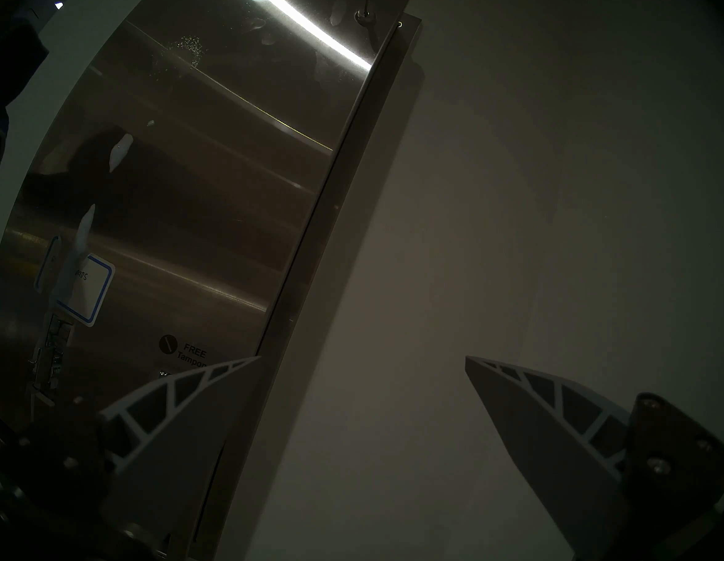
Query: how far is it pixel <411, 440> to pixel <577, 118>
Give it in centimeters. Answer in JSON.
Result: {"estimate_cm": 46.5}
Query: Report the depth value at pixel <411, 440>. Give it in centimeters. Answer in JSON.
Result: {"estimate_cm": 30.2}
Query: How much distance separates the camera from pixel <387, 504> (centimeters)? Answer in JSON.
Result: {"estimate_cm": 29.2}
Query: Estimate the true distance between pixel <131, 296> and pixel <215, 537>. Give it in centimeters. Answer in JSON.
Result: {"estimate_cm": 25.9}
Query: Estimate the distance between the camera and pixel <577, 118>. Give it in centimeters. Answer in JSON.
Result: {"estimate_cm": 36.0}
Query: How far do you reckon pixel <250, 286> is from pixel <387, 504> (centimeters)? Answer in JSON.
Result: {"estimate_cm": 26.4}
